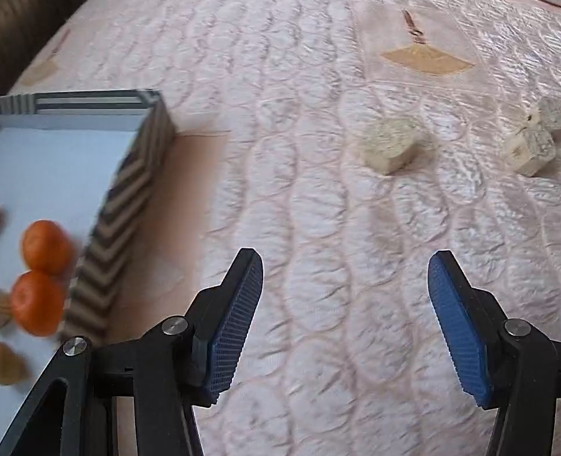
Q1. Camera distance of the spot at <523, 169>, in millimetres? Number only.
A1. 177

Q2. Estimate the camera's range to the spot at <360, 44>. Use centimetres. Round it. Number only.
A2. 25

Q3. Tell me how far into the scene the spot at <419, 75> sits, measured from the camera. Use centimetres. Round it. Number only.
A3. 23

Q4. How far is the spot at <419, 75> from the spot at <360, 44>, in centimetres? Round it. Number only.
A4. 6

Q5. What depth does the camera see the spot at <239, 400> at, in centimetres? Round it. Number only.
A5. 14

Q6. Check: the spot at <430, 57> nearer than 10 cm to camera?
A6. nope

